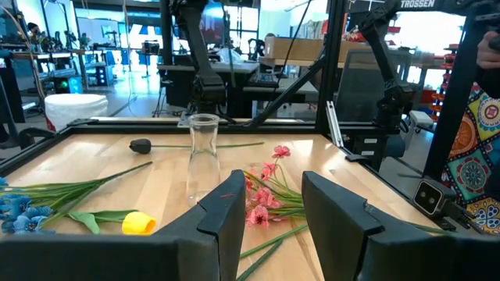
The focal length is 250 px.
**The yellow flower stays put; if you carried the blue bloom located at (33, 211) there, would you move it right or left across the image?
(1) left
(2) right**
(2)

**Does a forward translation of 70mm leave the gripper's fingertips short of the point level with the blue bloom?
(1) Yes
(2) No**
(1)

